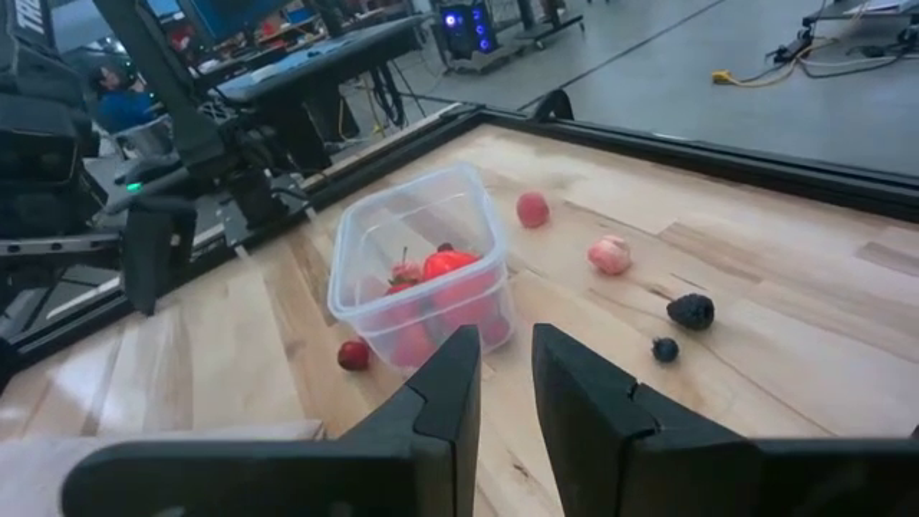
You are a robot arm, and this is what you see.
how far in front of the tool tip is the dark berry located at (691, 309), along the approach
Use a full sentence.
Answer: Ignoring sideways offset, the dark berry located at (691, 309) is ahead of the fingertips along the approach axis by 166 millimeters.
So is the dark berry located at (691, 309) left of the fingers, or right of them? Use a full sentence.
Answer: To center on the dark berry located at (691, 309), the arm must translate right.
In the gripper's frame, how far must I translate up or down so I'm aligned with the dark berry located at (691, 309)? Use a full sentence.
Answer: The gripper's vertical error to the dark berry located at (691, 309), expressed in its own frame, is 75 millimeters down.
